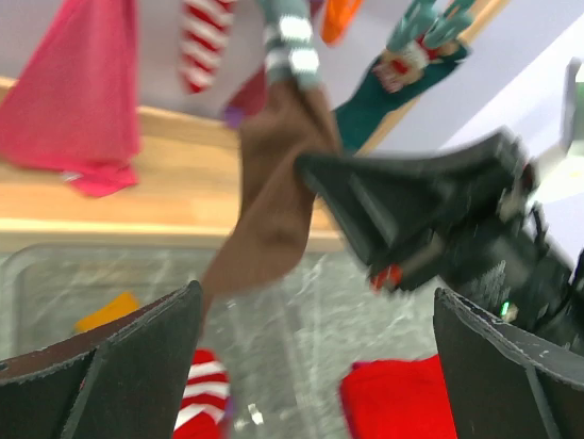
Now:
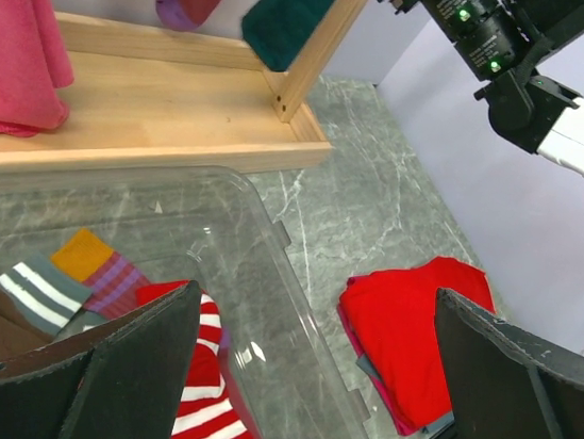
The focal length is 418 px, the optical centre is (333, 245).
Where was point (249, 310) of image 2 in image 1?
[256, 382]
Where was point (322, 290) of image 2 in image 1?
[326, 371]
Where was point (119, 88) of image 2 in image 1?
[177, 169]
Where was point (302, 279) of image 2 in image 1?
[308, 358]
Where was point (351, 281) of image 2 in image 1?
[355, 366]
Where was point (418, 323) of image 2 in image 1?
[413, 416]
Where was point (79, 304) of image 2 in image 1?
hidden
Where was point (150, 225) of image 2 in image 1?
hidden
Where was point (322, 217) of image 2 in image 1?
[337, 301]
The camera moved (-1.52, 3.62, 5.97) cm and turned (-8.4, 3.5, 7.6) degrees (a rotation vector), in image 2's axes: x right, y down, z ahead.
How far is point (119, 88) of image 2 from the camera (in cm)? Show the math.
Match in image 1: (177, 169)
Lens distortion: small
Without the rotation = (177, 169) rotated by (8.4, -3.5, -7.6) degrees = (128, 126)
Disparity in y = 126 - 88 = 38 px
Pixels from centre = 126 - 245 = -119 px
Depth = (focal length * move down - pixels from centre * move ahead) / disparity = (418 * 3.62 - (-119) * 5.97) / 38 = (1513.16 - (-710.43)) / 38 = 2223.59 / 38 = 58.5 cm
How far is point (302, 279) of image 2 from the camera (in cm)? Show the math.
Match in image 1: (308, 358)
Lens distortion: small
Without the rotation = (308, 358) rotated by (8.4, -3.5, -7.6) degrees = (294, 299)
Disparity in y = 299 - 279 = 20 px
Pixels from centre = 299 - 245 = 54 px
Depth = (focal length * move down - pixels from centre * move ahead) / disparity = (418 * 3.62 - 54 * 5.97) / 20 = (1513.16 - 322.38) / 20 = 1190.78 / 20 = 59.5 cm
